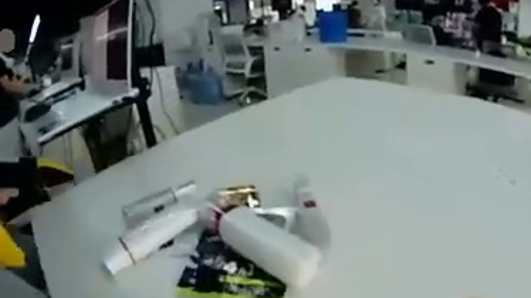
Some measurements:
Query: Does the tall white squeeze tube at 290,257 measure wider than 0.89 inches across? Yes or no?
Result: Yes
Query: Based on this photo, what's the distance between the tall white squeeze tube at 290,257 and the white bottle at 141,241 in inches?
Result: About 7.2 inches apart.
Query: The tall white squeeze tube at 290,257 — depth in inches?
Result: The tall white squeeze tube at 290,257 sits about 11.0 inches away.
